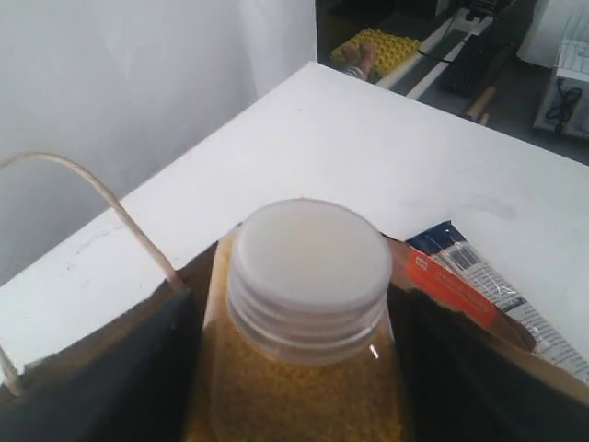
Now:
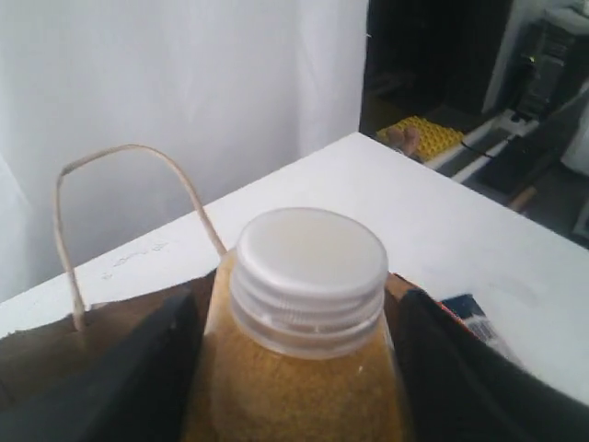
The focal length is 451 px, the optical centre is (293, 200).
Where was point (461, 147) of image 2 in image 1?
[419, 56]
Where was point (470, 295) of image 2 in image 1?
[449, 221]
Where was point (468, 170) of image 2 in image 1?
[428, 80]
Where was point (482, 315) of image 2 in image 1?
[463, 240]
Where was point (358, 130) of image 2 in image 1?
[315, 59]
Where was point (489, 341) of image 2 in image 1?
[472, 268]
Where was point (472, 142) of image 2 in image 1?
[429, 48]
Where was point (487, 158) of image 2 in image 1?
[445, 64]
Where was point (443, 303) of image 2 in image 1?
[423, 236]
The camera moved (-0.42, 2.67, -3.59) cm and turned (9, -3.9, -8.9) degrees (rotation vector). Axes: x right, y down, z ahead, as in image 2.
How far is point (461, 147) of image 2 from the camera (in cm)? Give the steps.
Match in image 1: (419, 56)
Lens distortion: small
Corrected for the turn = (419, 56) rotated by (-9, 3.9, 8.9) degrees = (463, 151)
Parallax in y = 151 - 147 = 4 px, too small to triangulate
Depth by eye: about 214.8 cm
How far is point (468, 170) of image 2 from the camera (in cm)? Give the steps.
Match in image 1: (428, 80)
Lens distortion: small
Corrected for the turn = (428, 80) rotated by (-9, 3.9, 8.9) degrees = (470, 176)
Parallax in y = 176 - 170 = 6 px, too small to triangulate
Depth by eye: about 200.4 cm
